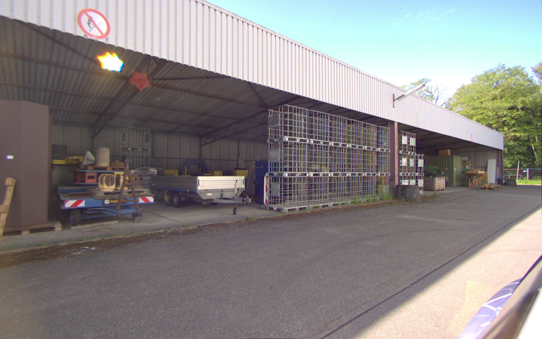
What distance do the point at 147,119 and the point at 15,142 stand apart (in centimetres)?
1209

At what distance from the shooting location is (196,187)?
879cm

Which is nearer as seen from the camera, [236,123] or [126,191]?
[126,191]

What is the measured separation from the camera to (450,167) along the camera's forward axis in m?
26.3

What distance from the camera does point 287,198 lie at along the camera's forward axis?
10.6m

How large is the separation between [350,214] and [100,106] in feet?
44.9

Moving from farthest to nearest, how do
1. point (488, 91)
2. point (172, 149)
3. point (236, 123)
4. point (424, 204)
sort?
1. point (488, 91)
2. point (172, 149)
3. point (236, 123)
4. point (424, 204)

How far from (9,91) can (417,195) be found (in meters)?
18.9

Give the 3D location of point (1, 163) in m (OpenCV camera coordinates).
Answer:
(-5.36, -0.05, 5.65)

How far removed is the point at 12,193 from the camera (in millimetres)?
5646

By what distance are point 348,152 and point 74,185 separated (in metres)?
10.7

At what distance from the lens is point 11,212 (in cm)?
567

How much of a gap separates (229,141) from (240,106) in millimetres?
8511

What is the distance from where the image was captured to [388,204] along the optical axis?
11.7 metres

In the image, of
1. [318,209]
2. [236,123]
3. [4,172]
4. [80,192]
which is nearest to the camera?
[4,172]

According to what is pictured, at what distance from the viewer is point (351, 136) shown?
13.1 m

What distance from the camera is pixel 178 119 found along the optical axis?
60.1 ft

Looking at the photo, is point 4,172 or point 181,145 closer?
point 4,172

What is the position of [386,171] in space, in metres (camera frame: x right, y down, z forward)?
(5.77, 0.27, 13.55)

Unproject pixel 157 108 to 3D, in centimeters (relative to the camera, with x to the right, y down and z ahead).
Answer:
(-620, -314, 1575)

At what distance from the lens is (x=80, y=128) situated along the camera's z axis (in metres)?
17.6

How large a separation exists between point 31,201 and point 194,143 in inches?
664

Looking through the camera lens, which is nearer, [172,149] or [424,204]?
[424,204]
